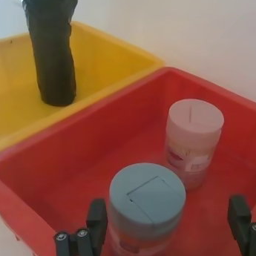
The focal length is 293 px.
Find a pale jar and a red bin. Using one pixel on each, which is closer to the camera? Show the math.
Pale jar: at (194, 136), depth: about 24.7 cm
Red bin: at (67, 156), depth: about 27.2 cm
Comparison: 24.7 < 27.2
Closer: pale jar
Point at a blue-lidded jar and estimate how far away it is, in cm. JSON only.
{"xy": [146, 199], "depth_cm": 18.6}
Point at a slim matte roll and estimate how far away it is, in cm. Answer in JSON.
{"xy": [50, 35], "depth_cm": 31.1}
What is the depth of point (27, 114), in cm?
37.0
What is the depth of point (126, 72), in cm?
40.0
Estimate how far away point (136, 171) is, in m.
0.201
